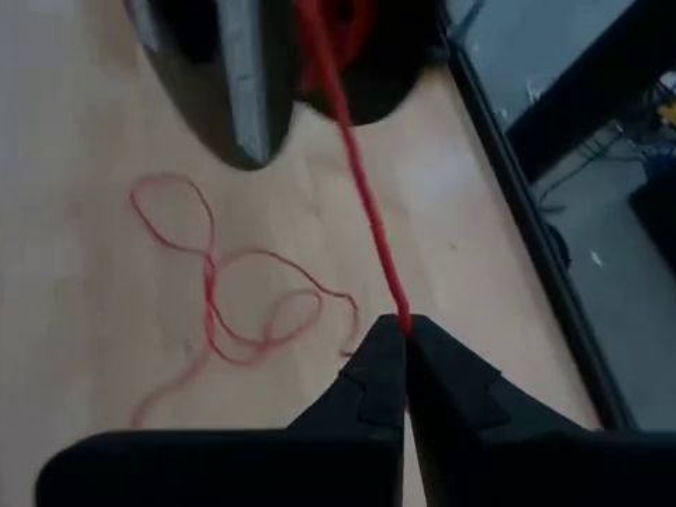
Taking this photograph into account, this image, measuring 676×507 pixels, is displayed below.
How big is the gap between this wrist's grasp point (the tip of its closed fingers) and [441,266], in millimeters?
305

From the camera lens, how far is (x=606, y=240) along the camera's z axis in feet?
5.761

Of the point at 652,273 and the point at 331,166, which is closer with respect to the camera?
the point at 331,166

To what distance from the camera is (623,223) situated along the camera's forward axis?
6.065ft

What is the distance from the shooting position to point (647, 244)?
6.035 feet

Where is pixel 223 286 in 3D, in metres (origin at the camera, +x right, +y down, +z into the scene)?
(-0.081, 0.023, 0.328)

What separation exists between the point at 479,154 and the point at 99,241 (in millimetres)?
375

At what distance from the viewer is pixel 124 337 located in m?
0.291

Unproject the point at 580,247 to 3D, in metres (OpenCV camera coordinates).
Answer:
(0.922, -0.024, 1.687)

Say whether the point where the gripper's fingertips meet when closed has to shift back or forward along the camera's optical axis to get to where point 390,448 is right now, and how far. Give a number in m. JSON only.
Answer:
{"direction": "back", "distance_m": 0.073}

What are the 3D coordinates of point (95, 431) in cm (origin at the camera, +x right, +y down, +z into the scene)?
(-13.8, 10.1, 26.4)

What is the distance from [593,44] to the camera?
2.849ft

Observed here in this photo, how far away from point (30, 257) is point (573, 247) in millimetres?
1754

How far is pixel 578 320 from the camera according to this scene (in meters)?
0.412

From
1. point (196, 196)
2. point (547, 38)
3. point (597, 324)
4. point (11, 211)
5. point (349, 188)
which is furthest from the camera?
point (547, 38)

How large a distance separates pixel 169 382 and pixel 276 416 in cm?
7.1

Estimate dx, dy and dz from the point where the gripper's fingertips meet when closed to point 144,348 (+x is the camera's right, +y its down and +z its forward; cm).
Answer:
(-13.7, 4.1, 18.3)

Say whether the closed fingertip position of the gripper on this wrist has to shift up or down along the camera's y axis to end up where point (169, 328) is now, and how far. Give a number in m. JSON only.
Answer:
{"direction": "down", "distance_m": 0.030}

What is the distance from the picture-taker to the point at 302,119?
16.75 inches

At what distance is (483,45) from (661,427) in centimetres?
176.0

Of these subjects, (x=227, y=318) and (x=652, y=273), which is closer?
(x=227, y=318)

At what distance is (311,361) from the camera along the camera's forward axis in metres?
0.325

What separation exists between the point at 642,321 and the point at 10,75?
6.250ft

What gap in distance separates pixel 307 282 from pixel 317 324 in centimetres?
3.4

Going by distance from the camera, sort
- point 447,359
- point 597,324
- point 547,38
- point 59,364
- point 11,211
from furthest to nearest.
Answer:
1. point 547,38
2. point 597,324
3. point 11,211
4. point 59,364
5. point 447,359

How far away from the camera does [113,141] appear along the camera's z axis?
34.9 centimetres
